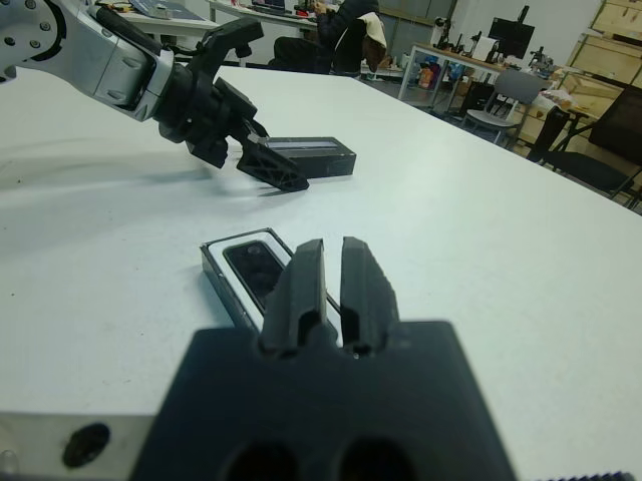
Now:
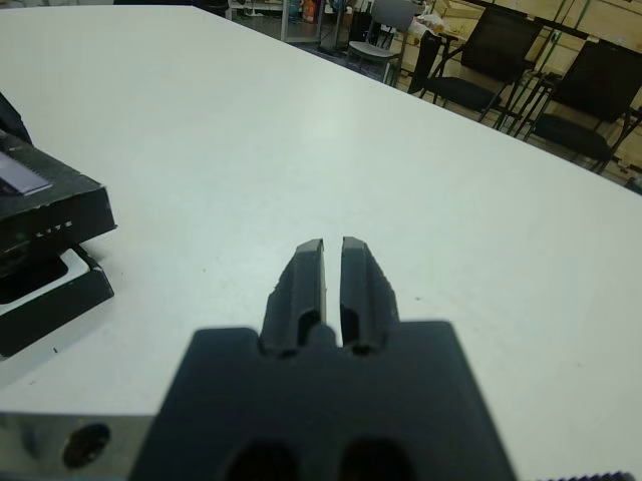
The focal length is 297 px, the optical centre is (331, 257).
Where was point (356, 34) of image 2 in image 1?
[470, 101]
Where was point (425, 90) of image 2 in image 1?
[545, 162]
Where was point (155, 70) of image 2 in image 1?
[338, 137]
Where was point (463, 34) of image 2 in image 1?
[594, 112]
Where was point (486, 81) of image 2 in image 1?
[616, 161]
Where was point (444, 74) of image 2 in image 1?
[568, 149]
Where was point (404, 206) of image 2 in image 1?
[607, 317]
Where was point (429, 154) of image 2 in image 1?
[614, 255]
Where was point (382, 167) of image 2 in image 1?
[569, 264]
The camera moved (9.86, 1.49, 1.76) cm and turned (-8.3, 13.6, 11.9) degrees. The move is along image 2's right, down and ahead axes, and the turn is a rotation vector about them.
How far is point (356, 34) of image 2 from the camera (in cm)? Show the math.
In image 1: (470, 101)
Lens distortion: small
With the camera's turn undone = (470, 101) rotated by (8.3, -13.6, -11.9) degrees = (361, 35)
Parallax in x = 361 - 356 = 5 px, too small to triangulate
Depth by eye ~ 398.6 cm
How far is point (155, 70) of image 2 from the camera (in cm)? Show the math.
In image 1: (338, 137)
Lens distortion: small
With the camera's turn undone = (338, 137) rotated by (8.3, -13.6, -11.9) degrees = (232, 87)
Parallax in x = 232 - 155 = 77 px
Pixels from centre = 232 - 331 = -99 px
Depth = (focal length * move right - pixels from centre * move ahead) / parallax = (297 * 9.86 - (-99) * 1.76) / 77 = (2928.42 - (-174.24)) / 77 = 3102.66 / 77 = 40.3 cm
